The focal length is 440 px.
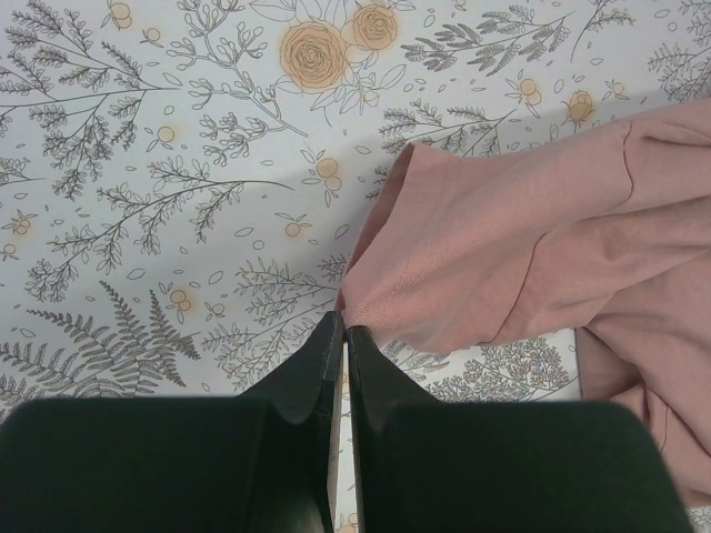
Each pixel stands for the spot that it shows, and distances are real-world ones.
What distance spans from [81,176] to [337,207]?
146 millimetres

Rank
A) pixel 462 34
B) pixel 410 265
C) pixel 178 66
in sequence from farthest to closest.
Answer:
pixel 462 34
pixel 178 66
pixel 410 265

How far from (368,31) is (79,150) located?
0.180 meters

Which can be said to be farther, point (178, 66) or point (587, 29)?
point (587, 29)

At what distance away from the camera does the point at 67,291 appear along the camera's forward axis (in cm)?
24.8

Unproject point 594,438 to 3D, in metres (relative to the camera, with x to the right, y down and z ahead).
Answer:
(0.018, 0.012, 0.031)

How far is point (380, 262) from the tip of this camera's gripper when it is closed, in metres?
0.025

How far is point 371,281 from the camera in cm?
14.3

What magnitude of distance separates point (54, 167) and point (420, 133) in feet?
0.695

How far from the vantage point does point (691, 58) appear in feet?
0.947

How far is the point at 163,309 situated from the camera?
257 millimetres

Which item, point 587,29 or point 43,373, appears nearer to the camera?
point 43,373

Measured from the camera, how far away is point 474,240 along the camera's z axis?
16.7 centimetres

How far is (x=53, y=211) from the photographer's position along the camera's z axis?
0.797ft

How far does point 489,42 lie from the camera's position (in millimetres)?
268

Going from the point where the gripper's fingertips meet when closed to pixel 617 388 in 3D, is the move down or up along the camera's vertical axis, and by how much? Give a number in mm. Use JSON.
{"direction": "down", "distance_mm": 60}

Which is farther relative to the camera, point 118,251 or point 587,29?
point 587,29

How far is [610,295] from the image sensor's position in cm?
26.0

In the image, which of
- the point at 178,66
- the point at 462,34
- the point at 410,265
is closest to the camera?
the point at 410,265

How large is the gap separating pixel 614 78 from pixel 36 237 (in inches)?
14.54

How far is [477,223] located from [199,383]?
19.0cm

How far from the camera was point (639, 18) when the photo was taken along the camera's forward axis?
0.921 ft

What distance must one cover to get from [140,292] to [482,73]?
0.247 metres

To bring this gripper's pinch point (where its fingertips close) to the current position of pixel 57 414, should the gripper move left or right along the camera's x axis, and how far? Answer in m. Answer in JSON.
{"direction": "left", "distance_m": 0.020}

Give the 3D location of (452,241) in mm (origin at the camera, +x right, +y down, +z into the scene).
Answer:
(39, -11, 162)

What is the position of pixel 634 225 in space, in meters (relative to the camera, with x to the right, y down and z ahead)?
(0.161, -0.025, 0.241)

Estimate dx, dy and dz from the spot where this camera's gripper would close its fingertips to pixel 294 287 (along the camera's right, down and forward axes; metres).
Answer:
(-0.030, -0.008, 0.117)
